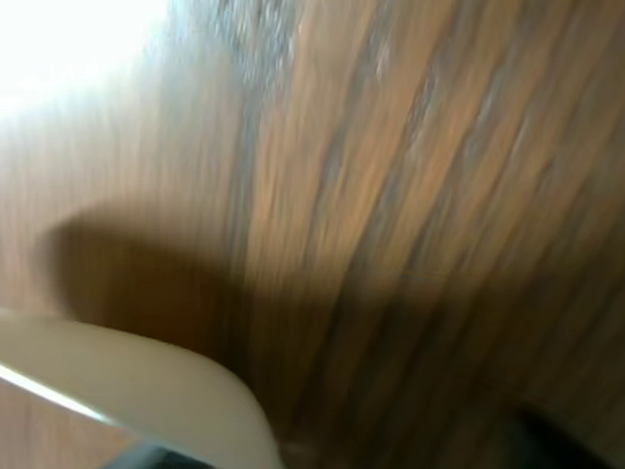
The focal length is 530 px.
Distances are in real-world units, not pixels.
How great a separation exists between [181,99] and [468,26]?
0.119 ft

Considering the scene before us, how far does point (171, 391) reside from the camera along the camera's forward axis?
7.3 centimetres

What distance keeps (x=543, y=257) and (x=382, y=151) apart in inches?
1.11

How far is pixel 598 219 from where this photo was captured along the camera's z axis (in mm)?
70

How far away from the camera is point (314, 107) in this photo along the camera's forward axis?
67 mm

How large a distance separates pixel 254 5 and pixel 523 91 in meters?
0.03

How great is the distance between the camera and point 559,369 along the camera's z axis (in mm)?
83

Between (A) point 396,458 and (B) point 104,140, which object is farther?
(A) point 396,458

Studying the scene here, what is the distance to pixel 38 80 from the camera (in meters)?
0.07

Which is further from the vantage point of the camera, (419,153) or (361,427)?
(361,427)

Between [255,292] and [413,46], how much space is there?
0.04 m

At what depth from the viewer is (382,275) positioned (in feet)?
0.25

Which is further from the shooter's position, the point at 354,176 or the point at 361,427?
the point at 361,427

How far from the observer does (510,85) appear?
63mm

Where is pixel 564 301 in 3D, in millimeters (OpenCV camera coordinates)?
(38, 10, 77)

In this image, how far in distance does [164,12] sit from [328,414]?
67mm

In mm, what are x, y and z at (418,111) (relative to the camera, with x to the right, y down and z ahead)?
(13, -15, 66)

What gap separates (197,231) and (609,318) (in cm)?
6.4

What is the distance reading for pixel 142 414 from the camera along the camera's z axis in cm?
6.9

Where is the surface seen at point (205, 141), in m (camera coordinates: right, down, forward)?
(-0.014, -0.012, 0.071)

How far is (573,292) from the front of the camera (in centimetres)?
7.6
